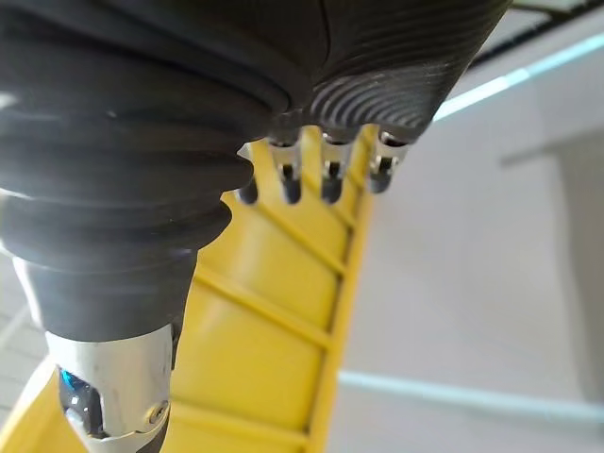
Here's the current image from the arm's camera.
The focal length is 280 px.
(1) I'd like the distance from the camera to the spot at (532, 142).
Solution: Roughly 94.0 centimeters.
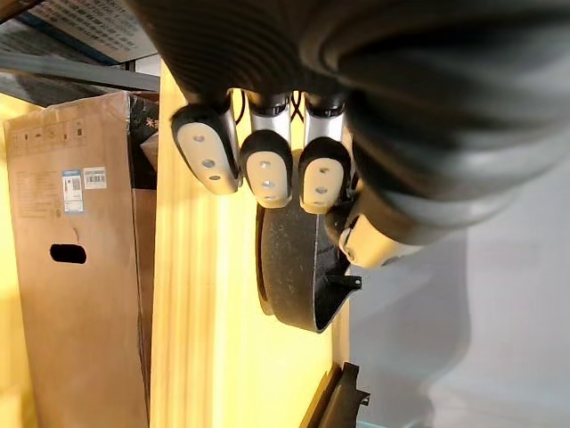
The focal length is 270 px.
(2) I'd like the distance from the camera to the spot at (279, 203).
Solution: Roughly 11.2 centimeters.
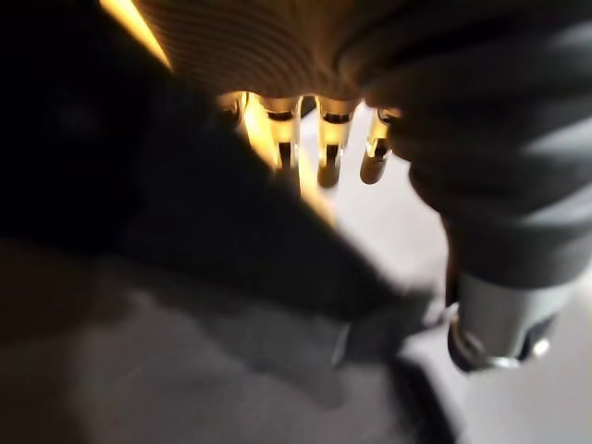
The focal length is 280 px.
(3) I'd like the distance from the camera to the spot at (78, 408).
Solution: Roughly 8.5 centimeters.
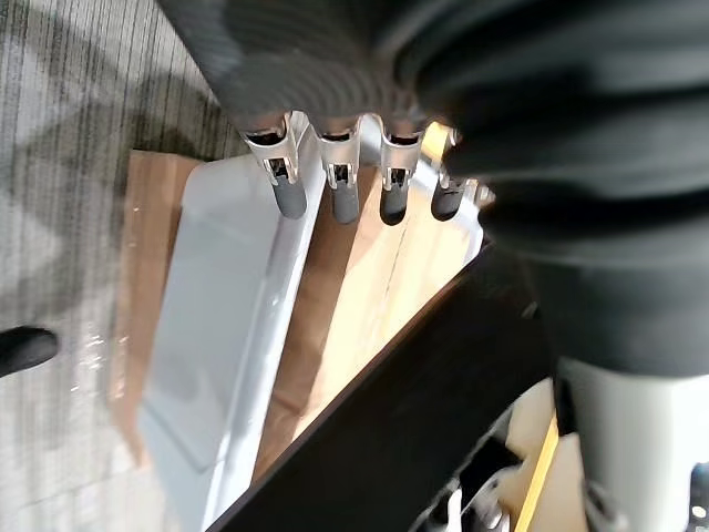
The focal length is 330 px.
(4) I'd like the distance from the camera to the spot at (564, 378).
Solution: Roughly 7.2 centimeters.
